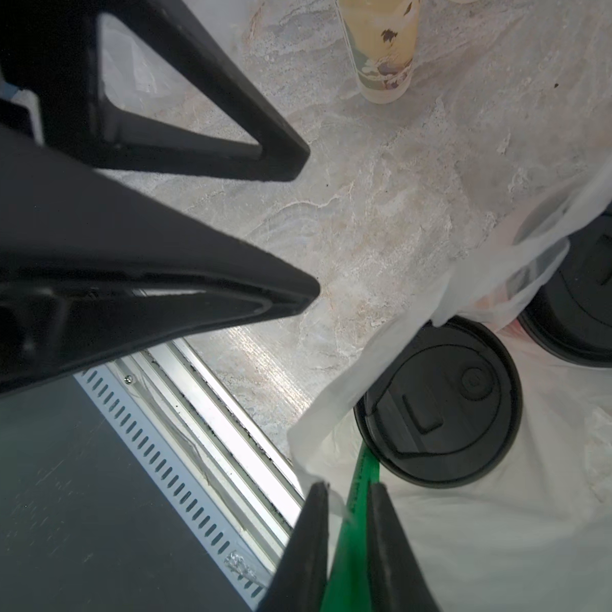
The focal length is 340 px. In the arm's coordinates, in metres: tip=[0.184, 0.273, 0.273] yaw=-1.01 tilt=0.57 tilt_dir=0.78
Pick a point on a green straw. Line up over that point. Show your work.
Green straw: pixel (350, 557)
Where the gripper would land: (379, 427)
Error right in the image ≈ 0.000 m
Error up in the image ≈ -0.007 m
Image right, in the arm's axes = (cos(yaw), sin(yaw)) = (cos(-1.01), sin(-1.01)) = (0.532, -0.847)
Image up, in the arm's axes = (-sin(yaw), cos(yaw)) = (0.847, 0.532)
Move = error right × image right + error up × image up = 0.000 × (0.532, -0.847) + (-0.007) × (0.847, 0.532) = (-0.006, -0.004) m
New position = tip + move = (0.184, 0.273) + (-0.006, -0.004) = (0.178, 0.269) m
Distance to move = √((-0.006)² + (-0.004)²) = 0.007 m
Lined up already (within 0.02 m)? 0.007 < 0.02, so yes
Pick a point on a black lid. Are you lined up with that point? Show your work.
Black lid: pixel (438, 415)
Where the gripper would land: (379, 427)
Error right in the image ≈ 0.030 m
Error up in the image ≈ 0.006 m
Image right, in the arm's axes = (cos(yaw), sin(yaw)) = (cos(-1.01), sin(-1.01)) = (0.532, -0.847)
Image up, in the arm's axes = (-sin(yaw), cos(yaw)) = (0.847, 0.532)
Move = error right × image right + error up × image up = 0.030 × (0.532, -0.847) + 0.006 × (0.847, 0.532) = (0.021, -0.022) m
New position = tip + move = (0.184, 0.273) + (0.021, -0.022) = (0.205, 0.251) m
Distance to move = √(0.021² + (-0.022)²) = 0.030 m
Lined up (within 0.02 m)? 0.030 ≥ 0.02, so no
